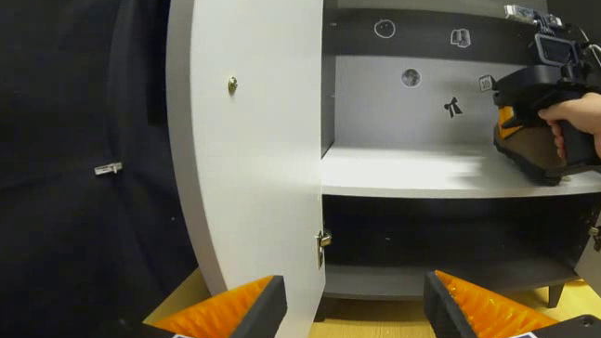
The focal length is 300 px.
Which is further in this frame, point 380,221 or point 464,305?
point 380,221

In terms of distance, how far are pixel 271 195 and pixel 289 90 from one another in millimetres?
101

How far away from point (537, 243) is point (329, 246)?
1.403 ft

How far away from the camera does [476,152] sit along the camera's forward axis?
1.637 ft

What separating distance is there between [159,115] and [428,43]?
0.860 meters

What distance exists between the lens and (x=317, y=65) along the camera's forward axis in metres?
0.323

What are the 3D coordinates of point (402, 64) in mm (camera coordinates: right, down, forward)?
(207, -245, 552)

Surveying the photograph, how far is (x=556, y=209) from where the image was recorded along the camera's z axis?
1.401 ft

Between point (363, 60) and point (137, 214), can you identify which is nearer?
point (363, 60)

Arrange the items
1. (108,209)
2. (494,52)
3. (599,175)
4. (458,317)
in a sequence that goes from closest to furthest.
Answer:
(458,317) → (599,175) → (494,52) → (108,209)

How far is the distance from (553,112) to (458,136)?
35.3 centimetres

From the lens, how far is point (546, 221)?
460 millimetres

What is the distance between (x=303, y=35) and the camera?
26.1 cm

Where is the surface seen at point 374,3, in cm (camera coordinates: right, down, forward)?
(14.4, -39.6, 52.1)

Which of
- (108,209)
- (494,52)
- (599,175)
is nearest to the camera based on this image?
(599,175)

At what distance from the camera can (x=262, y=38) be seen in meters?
0.181

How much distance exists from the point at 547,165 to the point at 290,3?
1.193 ft

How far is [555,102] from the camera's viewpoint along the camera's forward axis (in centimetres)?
22.1

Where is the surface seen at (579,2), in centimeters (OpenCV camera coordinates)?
(51.6, -35.3, 28.1)

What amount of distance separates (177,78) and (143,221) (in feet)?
3.371

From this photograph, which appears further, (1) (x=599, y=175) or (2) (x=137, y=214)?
(2) (x=137, y=214)

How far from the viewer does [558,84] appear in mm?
203

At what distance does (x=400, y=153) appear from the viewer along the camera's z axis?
0.518 m
